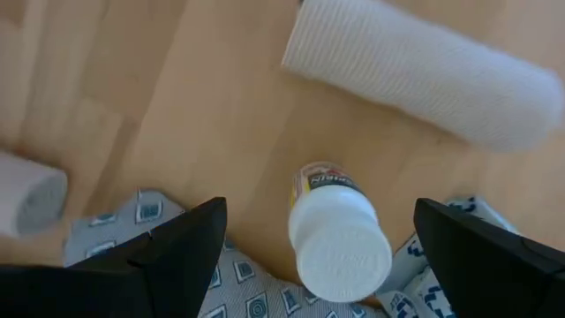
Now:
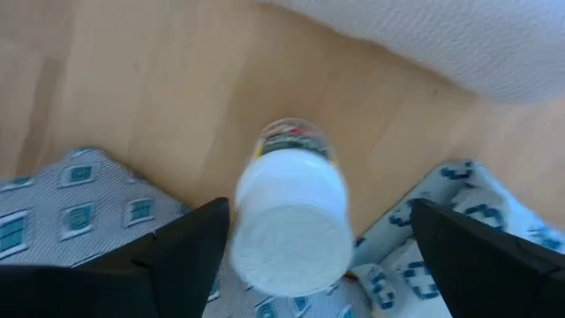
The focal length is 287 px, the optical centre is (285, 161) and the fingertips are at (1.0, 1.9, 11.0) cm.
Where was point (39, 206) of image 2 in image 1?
[120, 238]
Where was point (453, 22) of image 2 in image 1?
[448, 91]
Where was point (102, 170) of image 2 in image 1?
[165, 209]
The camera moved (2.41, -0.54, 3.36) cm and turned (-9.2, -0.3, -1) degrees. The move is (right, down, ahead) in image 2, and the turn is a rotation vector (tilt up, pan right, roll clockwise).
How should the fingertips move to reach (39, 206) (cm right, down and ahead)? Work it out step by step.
Match in image 1: (120, 238)
Lens distortion: small
With the camera's turn undone = (120, 238) rotated by (9.2, 0.3, 1) degrees = (126, 187)
Disparity in x = 126 - 39 = 87 px
Pixels from centre = 126 - 285 = -159 px
Depth = (focal length · move right - pixels from centre · move ahead) / disparity = (287 · 2.41 - (-159) · 3.36) / 87 = (691.67 - (-534.24)) / 87 = 1225.91 / 87 = 14.1 cm
Right of the camera ≈ -12.3 cm
Down from the camera ≈ 2.2 cm
Offset = (right, down, depth) - fingertips = (-12.3, 2.2, 14.1) - (1.0, 1.9, 11.0) = (-13.3, 0.3, 3.1) cm
Between the fingers? no
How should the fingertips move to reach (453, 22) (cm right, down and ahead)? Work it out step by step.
Match in image 1: (448, 91)
Lens distortion: small
With the camera's turn undone = (448, 91) rotated by (9.2, 0.3, 1) degrees = (461, 43)
Disparity in y = 43 - 22 = 21 px
Pixels from centre = 43 - 161 = -118 px
Depth = (focal length · move down - pixels from centre · move ahead) / disparity = (287 · (-0.54) - (-118) · 3.36) / 21 = (-154.98 - (-396.48)) / 21 = 241.5 / 21 = 11.5 cm
Right of the camera = (x - centre x) · depth / focal length = (453 - 285) · 11.5 / 287 = 6.7 cm
Down from the camera = (y - centre y) · depth / focal length = (22 - 161) · 11.5 / 287 = -5.6 cm
Offset = (right, down, depth) - fingertips = (6.7, -5.6, 11.5) - (1.0, 1.9, 11.0) = (5.7, -7.5, 0.5) cm
Between the fingers? no
